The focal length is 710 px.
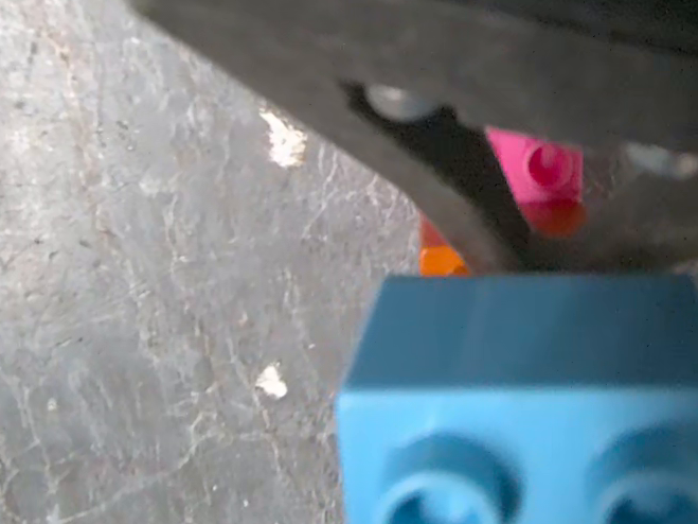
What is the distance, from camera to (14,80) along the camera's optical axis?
156 mm

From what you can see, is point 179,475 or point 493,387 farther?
point 179,475

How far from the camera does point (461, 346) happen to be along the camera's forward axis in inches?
2.58

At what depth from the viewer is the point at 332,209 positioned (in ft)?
0.52

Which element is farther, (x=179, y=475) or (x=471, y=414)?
(x=179, y=475)

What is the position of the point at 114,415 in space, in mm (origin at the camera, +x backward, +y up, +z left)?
(-181, -29, 47)

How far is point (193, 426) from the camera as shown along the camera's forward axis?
18.1 cm

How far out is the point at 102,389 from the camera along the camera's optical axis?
17.9cm

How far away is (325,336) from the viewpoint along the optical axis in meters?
0.17

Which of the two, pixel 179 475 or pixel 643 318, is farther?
pixel 179 475

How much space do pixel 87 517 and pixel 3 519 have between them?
1.7 centimetres

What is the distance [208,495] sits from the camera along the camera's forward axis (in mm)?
187

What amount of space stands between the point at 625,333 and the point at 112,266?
12.7 centimetres

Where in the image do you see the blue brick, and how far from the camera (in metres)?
(535, 505), 0.061 metres

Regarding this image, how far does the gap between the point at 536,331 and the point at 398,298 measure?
0.049 feet

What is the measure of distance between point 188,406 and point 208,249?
0.114ft

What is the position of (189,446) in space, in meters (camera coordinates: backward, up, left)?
(-0.182, -0.037, 0.032)

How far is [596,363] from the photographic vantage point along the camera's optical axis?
60 mm
